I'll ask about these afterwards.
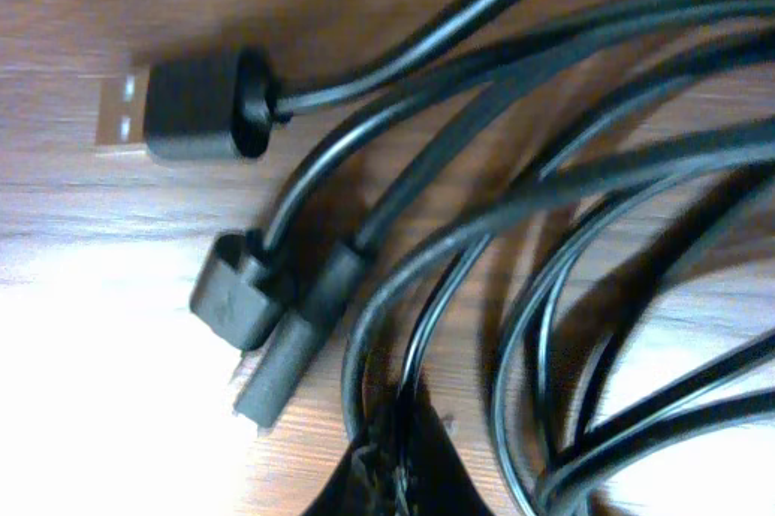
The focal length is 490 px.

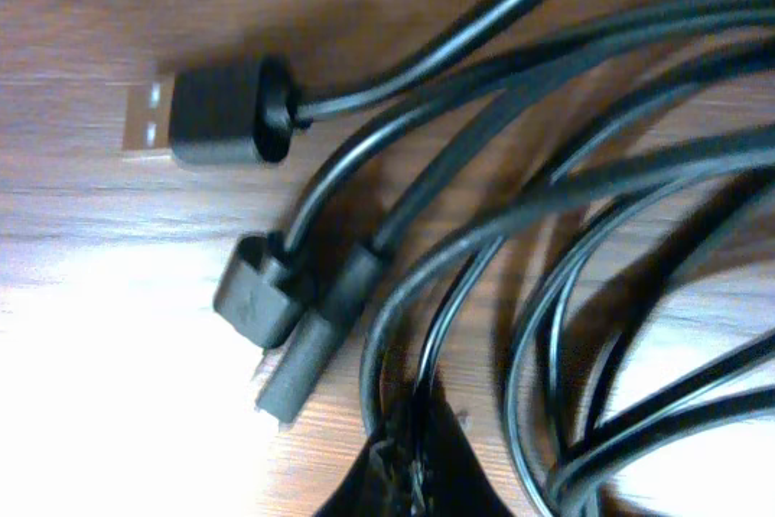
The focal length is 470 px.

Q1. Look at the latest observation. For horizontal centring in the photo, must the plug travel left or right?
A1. Right

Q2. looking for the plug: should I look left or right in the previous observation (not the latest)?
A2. Left

